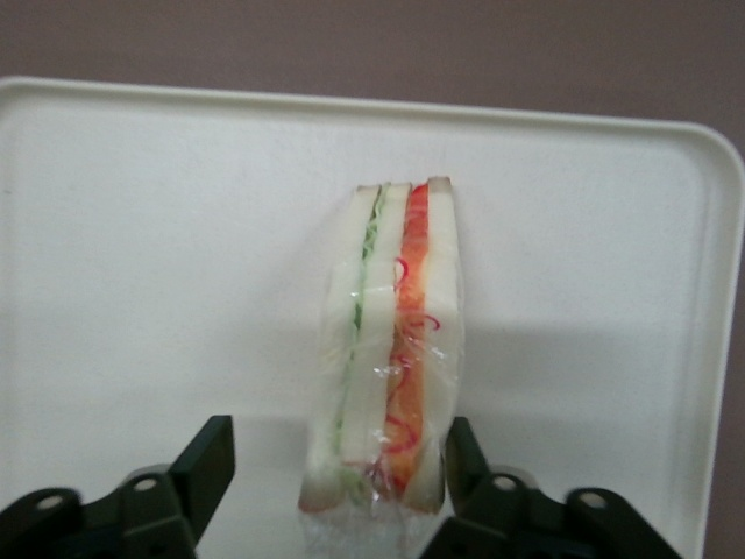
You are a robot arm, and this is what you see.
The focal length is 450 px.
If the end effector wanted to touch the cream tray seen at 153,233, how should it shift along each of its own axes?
left: 3.9 inches, up: 2.6 inches, forward: 2.8 inches
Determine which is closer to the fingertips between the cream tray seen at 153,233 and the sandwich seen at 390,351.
the sandwich
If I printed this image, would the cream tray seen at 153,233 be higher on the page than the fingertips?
yes
